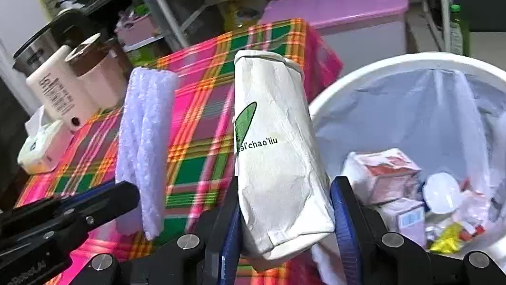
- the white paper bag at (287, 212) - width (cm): 3.3
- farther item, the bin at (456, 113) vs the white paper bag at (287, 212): bin
